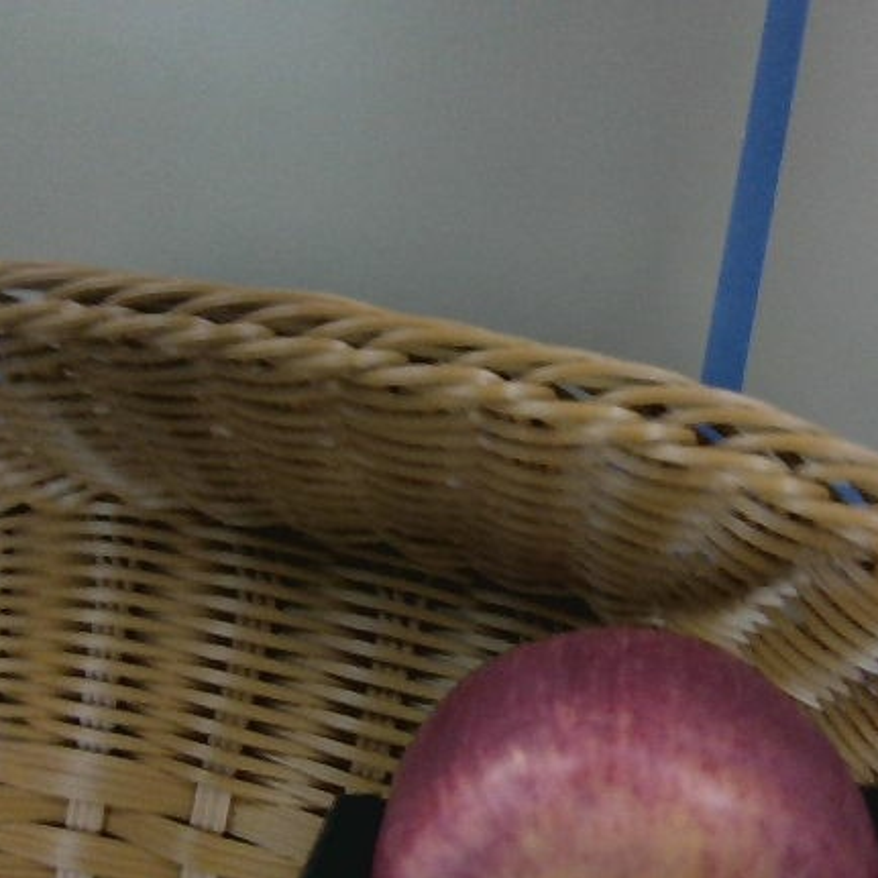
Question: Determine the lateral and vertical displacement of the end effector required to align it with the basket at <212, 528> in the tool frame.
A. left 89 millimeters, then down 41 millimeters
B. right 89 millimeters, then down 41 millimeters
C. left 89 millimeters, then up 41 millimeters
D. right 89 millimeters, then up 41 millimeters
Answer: C. left 89 millimeters, then up 41 millimeters

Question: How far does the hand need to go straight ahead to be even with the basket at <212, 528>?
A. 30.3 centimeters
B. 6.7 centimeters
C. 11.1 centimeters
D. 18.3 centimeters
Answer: B. 6.7 centimeters

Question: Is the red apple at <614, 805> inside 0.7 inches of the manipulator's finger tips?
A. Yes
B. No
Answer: B. No

